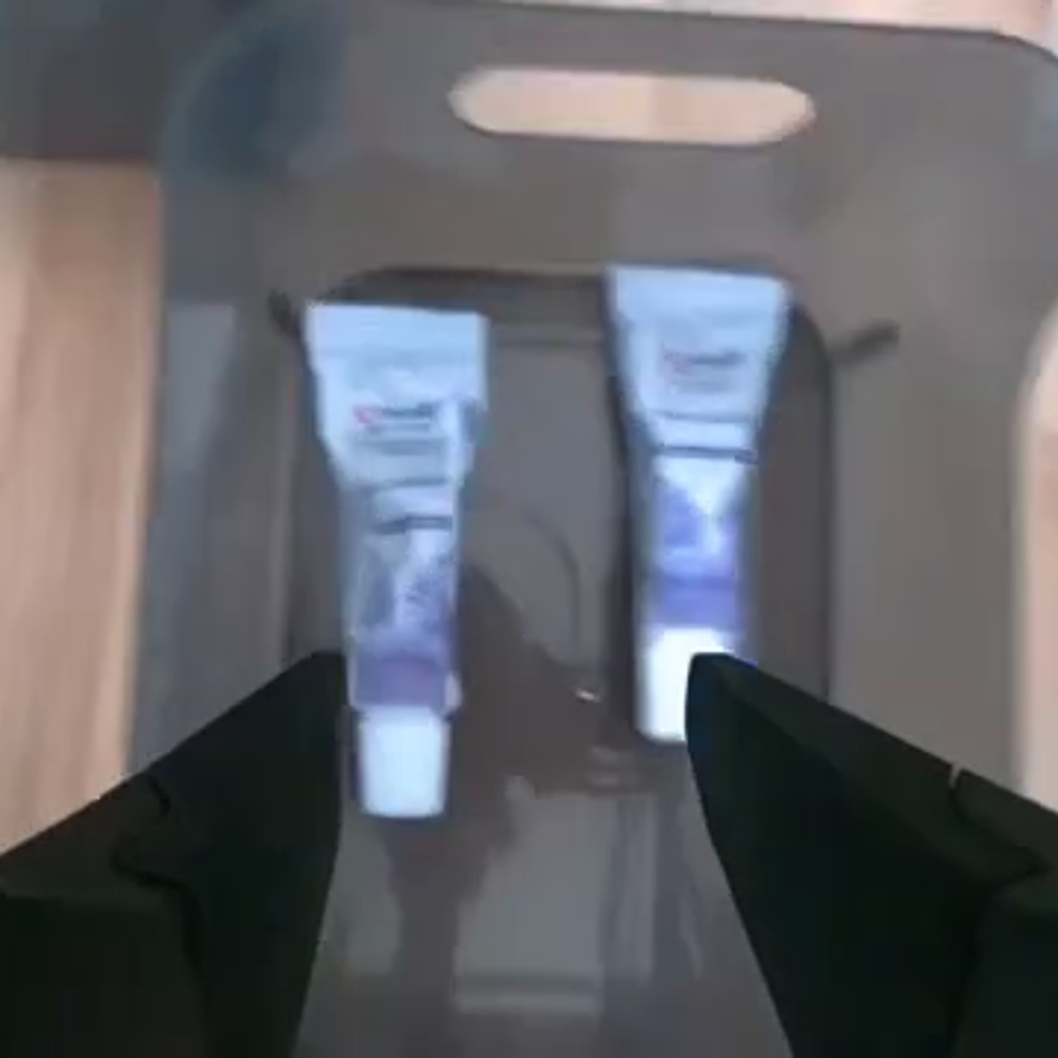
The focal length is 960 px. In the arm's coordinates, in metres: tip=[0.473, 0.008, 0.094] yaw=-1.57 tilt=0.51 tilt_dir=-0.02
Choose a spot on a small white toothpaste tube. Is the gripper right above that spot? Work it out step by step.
Small white toothpaste tube: at (401, 357)
Spot straight below the gripper: (483, 701)
Gap right in the picture ≈ -0.017 m
Gap up in the picture ≈ 0.068 m
Picture right, in the arm's axes = (cos(yaw), sin(yaw)) = (cos(-1.57), sin(-1.57)) = (0.001, -1.000)
Picture up, in the arm's axes = (-sin(yaw), cos(yaw)) = (1.000, 0.001)
Move = gap right × picture right + gap up × picture up = -0.017 × (0.001, -1.000) + 0.068 × (1.000, 0.001) = (0.068, 0.017) m
Target = tip + move = (0.473, 0.008) + (0.068, 0.017) = (0.541, 0.025) m
Length of the move = √(0.068² + 0.017²) = 0.070 m
Lined up (within 0.02 m)? 0.070 ≥ 0.02, so no
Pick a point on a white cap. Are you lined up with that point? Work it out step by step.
White cap: at (401, 733)
Spot straight below the gripper: (483, 701)
Gap right in the picture ≈ -0.016 m
Gap up in the picture ≈ -0.006 m
Picture right, in the arm's axes = (cos(yaw), sin(yaw)) = (cos(-1.57), sin(-1.57)) = (0.001, -1.000)
Picture up, in the arm's axes = (-sin(yaw), cos(yaw)) = (1.000, 0.001)
Move = gap right × picture right + gap up × picture up = -0.016 × (0.001, -1.000) + (-0.006) × (1.000, 0.001) = (-0.006, 0.016) m
Target = tip + move = (0.473, 0.008) + (-0.006, 0.016) = (0.467, 0.024) m
Length of the move = √((-0.006)² + 0.016²) = 0.017 m
Lined up (within 0.02 m)? 0.017 < 0.02, so yes
